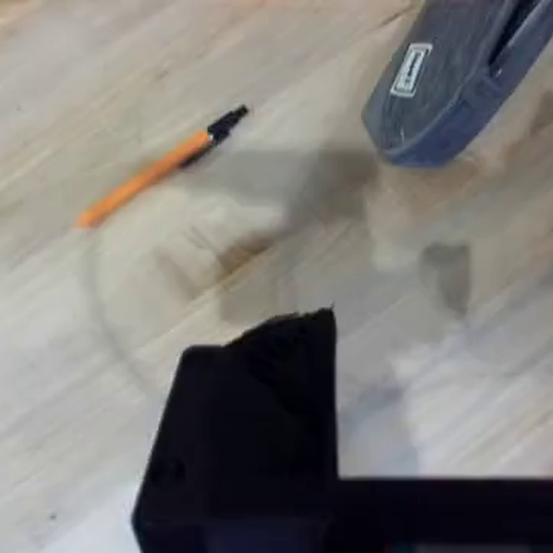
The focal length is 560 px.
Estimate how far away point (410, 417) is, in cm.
45.7
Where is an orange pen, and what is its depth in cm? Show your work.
Location: (151, 174)
Opposite edges: (78, 225), (250, 111)
Span in pixels = sqrt((250 - 78)^2 + (225 - 111)^2) = 206 px
Actual span ≈ 14.9 cm
Depth = focal length * actual span / span in pixels = 560 * 14.9 / 206 = 40.5 cm
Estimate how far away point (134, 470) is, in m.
0.427
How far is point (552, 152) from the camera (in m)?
0.453
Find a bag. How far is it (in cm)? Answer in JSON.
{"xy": [456, 69], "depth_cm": 35.4}
